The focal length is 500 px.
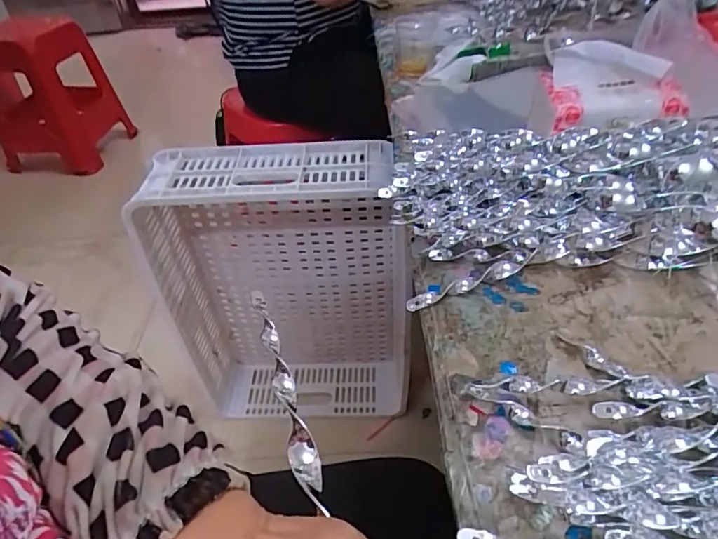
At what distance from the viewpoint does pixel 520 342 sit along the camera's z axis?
0.388 metres

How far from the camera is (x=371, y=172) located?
0.780 m

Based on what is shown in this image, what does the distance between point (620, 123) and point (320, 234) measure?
543mm

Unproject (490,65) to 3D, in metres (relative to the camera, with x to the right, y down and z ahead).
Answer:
(0.236, -0.366, 0.900)

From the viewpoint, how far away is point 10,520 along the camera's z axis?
19.1cm

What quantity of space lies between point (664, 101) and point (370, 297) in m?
0.653

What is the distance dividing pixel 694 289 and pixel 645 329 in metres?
0.072

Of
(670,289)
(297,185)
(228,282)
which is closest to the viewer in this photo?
(670,289)

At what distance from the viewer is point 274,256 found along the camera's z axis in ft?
3.218

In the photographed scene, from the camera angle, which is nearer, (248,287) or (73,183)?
(248,287)

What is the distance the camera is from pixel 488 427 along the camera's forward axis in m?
0.334

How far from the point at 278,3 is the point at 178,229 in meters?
0.715

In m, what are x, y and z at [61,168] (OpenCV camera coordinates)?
(-1.346, -0.458, 2.265)

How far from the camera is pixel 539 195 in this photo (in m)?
0.471

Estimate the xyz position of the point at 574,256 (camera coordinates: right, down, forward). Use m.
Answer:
(0.189, -0.011, 0.439)

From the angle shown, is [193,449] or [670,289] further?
[670,289]

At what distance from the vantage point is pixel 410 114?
2.797 feet

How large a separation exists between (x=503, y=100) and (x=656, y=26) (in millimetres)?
389

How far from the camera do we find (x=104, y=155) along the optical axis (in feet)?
7.790

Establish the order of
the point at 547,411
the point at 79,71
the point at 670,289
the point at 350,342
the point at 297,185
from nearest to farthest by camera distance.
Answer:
the point at 547,411 → the point at 670,289 → the point at 297,185 → the point at 350,342 → the point at 79,71

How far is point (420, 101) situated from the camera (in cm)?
83.4

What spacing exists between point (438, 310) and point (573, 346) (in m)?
0.106

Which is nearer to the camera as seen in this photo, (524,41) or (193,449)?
(193,449)
